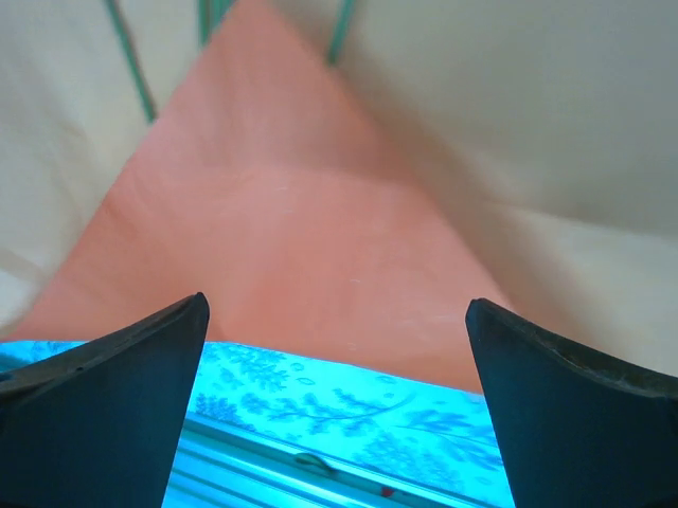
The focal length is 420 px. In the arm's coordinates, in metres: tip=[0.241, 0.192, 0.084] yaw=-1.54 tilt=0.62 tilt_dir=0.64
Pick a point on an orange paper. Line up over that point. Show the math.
Orange paper: at (265, 198)
Going straight down, the gripper lands at: (393, 241)
Error right in the image: about -0.074 m
Error up in the image: about 0.016 m
Image right, in the arm's axes = (cos(yaw), sin(yaw)) = (cos(-1.54), sin(-1.54)) = (0.031, -1.000)
Image up, in the arm's axes = (-sin(yaw), cos(yaw)) = (1.000, 0.031)
Move = error right * image right + error up * image up = -0.074 * (0.031, -1.000) + 0.016 * (1.000, 0.031) = (0.014, 0.074) m
New position = tip + move = (0.241, 0.192) + (0.014, 0.074) = (0.255, 0.266) m
Distance to move = sqrt(0.014^2 + 0.074^2) = 0.075 m
Lined up before moving (within 0.02 m)? 0.075 >= 0.02, so no
